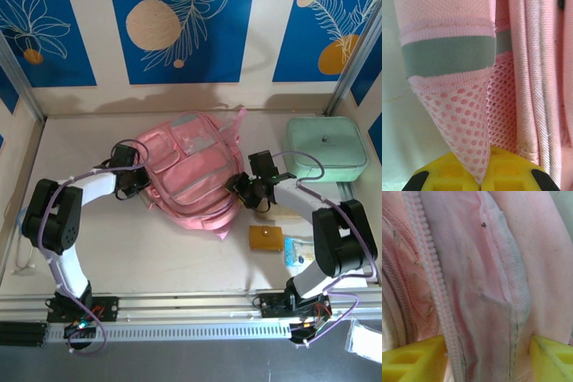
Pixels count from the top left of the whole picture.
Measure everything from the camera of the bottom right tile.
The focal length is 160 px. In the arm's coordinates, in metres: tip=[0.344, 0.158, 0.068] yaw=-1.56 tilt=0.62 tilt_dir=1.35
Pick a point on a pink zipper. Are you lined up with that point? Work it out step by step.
Pink zipper: pixel (427, 270)
Going straight down, the gripper lands at: (488, 342)
Gap right in the image ≈ -0.013 m
Gap up in the image ≈ 0.047 m
Image right, in the arm's axes = (cos(yaw), sin(yaw)) = (cos(-1.56), sin(-1.56)) = (0.011, -1.000)
Image up, in the arm's axes = (-sin(yaw), cos(yaw)) = (1.000, 0.011)
Move = gap right × image right + gap up × image up = -0.013 × (0.011, -1.000) + 0.047 × (1.000, 0.011) = (0.047, 0.014) m
Target = tip + move = (0.344, 0.158) + (0.047, 0.014) = (0.391, 0.172) m
Length of the move = √(0.047² + 0.014²) = 0.049 m
Lined up (within 0.02 m)? 0.049 ≥ 0.02, so no
